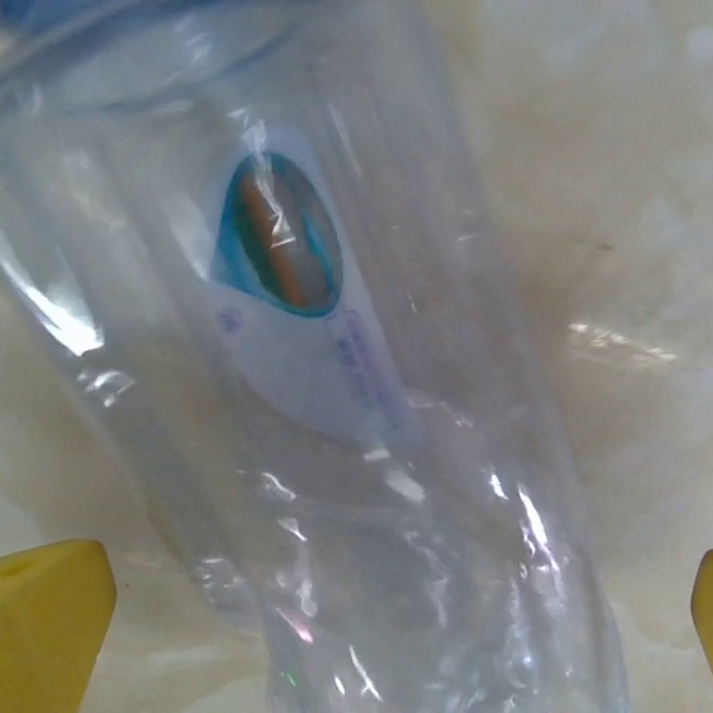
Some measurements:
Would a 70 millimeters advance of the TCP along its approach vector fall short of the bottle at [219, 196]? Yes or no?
No.
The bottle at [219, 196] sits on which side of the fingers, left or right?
left
